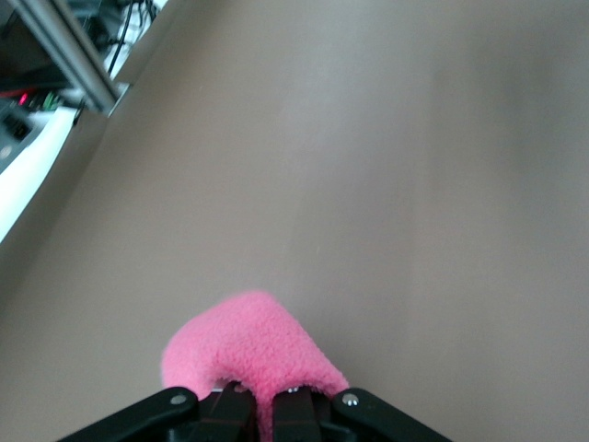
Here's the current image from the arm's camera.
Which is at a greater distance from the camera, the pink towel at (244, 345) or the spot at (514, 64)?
spot at (514, 64)
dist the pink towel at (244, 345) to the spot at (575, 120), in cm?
58.1
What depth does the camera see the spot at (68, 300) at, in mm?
417
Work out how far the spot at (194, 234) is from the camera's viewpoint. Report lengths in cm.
45.0
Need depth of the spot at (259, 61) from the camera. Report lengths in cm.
59.3
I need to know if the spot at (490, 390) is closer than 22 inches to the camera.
Yep.
